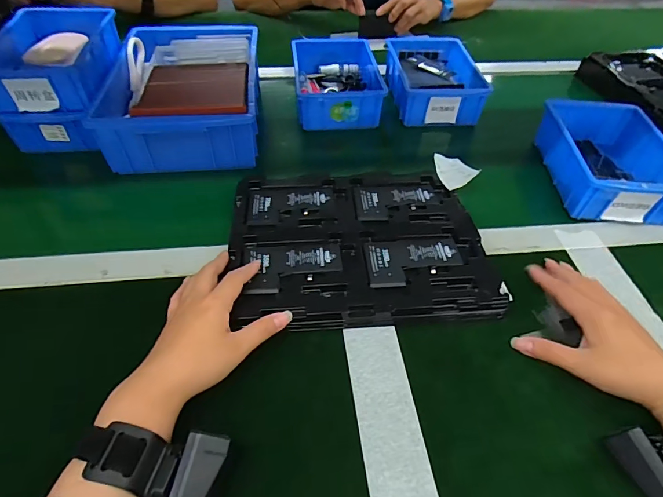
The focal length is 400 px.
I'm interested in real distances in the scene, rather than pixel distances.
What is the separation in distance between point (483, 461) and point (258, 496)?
0.174m

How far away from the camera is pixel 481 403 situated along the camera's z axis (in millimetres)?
339

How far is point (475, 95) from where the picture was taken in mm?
605

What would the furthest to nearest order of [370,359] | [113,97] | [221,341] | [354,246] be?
[113,97] > [354,246] > [370,359] > [221,341]

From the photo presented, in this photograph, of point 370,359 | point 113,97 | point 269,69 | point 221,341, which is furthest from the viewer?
point 269,69

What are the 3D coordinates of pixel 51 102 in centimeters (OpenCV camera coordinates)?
(-37.3, -19.4, 52.8)

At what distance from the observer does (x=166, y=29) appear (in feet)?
2.306

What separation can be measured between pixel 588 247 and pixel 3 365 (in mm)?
619

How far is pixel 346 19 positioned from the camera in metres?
0.861

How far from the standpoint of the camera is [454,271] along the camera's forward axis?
41.1cm

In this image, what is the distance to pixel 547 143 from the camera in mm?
562

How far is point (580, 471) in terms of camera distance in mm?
308

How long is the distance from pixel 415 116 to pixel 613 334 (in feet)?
1.355

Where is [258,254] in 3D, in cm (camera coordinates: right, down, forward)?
(-7.7, 0.6, 42.2)

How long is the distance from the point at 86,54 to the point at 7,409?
1.497ft

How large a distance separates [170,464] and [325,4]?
88.8 centimetres

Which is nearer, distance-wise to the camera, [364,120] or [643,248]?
[643,248]

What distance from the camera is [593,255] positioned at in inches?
18.01

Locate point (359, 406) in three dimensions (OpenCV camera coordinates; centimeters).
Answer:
(2.4, 13.4, 33.6)

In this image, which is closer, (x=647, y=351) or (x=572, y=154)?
(x=647, y=351)

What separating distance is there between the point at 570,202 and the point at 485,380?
281mm

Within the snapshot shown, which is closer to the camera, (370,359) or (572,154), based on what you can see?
(370,359)

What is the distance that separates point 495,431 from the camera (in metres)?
0.326
